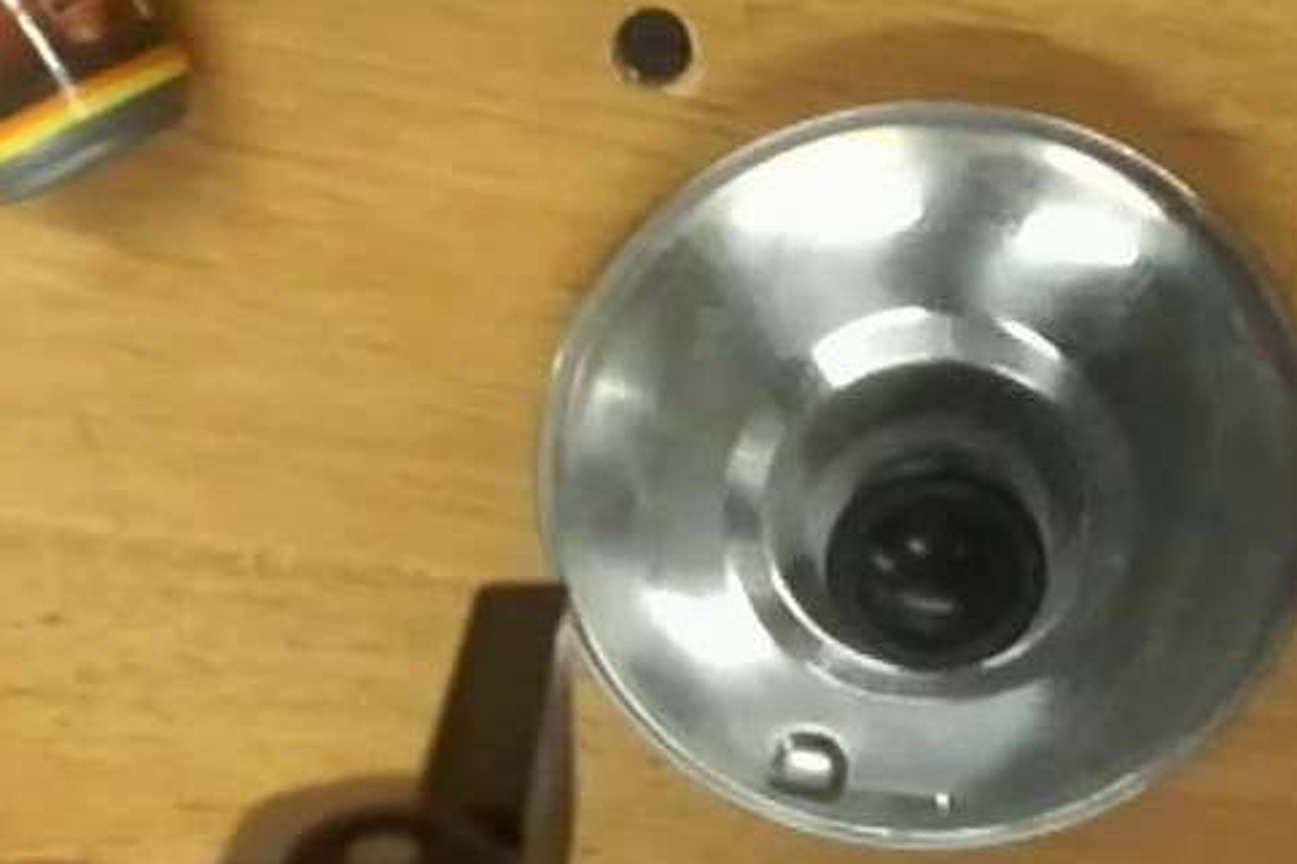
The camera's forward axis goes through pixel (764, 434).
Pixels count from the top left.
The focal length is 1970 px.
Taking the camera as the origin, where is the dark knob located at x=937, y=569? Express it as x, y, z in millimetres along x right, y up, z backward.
(20, -15, -222)
